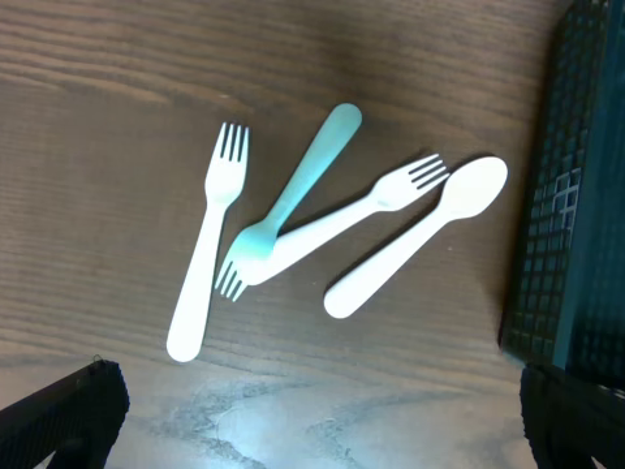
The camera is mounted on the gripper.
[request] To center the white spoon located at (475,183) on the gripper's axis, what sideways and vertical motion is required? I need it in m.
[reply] right: 0.113 m / down: 0.027 m
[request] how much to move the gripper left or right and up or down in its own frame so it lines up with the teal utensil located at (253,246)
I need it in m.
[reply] left: 0.043 m / down: 0.060 m
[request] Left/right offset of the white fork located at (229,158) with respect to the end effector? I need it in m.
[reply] left: 0.061 m
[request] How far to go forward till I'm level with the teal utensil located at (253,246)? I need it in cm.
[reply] 18.1 cm
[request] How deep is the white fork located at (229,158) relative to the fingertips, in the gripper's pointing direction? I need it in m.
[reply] 0.218 m
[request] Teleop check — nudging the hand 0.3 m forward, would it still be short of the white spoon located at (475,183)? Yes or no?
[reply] no
